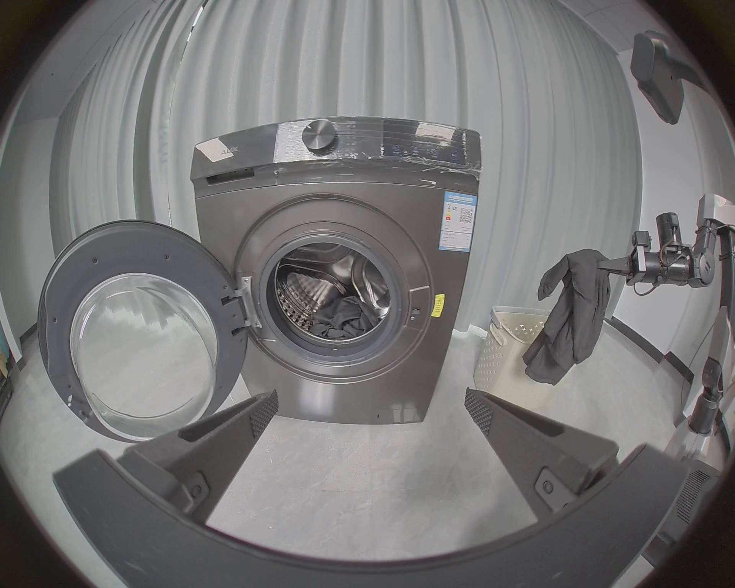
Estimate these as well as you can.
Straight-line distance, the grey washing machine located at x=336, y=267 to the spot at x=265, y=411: 0.633 m.
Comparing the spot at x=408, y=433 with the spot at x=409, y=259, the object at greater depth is the spot at x=408, y=433.
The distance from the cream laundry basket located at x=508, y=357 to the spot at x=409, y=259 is 0.496 m.
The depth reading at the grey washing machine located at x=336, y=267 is 0.696 m.
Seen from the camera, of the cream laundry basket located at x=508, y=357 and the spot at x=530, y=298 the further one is the spot at x=530, y=298.
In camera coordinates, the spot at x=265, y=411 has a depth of 0.084 m.
